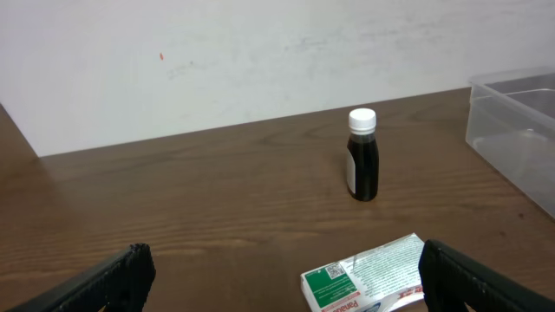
Q1. Which direction, left or right, do you sweep the bottle at (362, 160) to get it farther from the gripper, as the camera sees it?
A1. right

Q2. After a vertical cut through the gripper's center, which piece, left or right, should I keep to hold on to the bottle at (362, 160)?
A2. right

